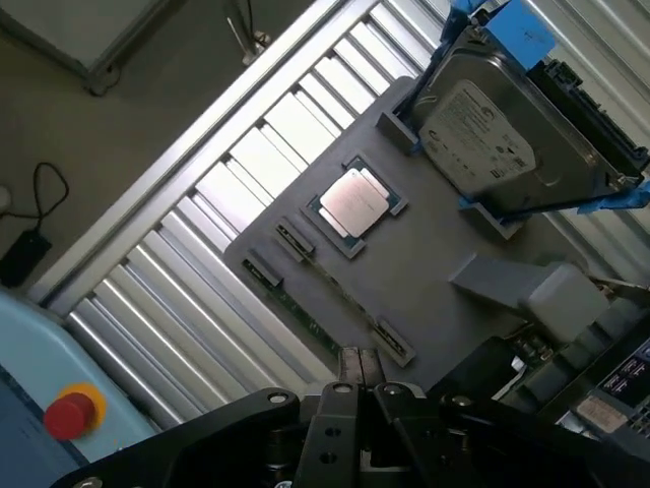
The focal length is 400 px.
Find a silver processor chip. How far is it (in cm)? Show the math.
Position in the image: (355, 202)
Edges: (331, 226), (377, 181)
Apparent size = √((377 - 331)² + (226 - 181)²) = 64 px
Physical size ≈ 4.9 cm
Depth = focal length · physical size / apparent size = 400 · 4.9 / 64 = 30.6 cm
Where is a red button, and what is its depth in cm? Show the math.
Position in the image: (68, 417)
Edges: (55, 401), (85, 431)
Apparent size = √((85 - 55)² + (431 - 401)²) = 42 px
Physical size ≈ 2.9 cm
Depth = focal length · physical size / apparent size = 400 · 2.9 / 42 = 27.6 cm
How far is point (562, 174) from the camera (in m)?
0.19
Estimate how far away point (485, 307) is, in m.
0.32
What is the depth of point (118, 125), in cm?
118.0
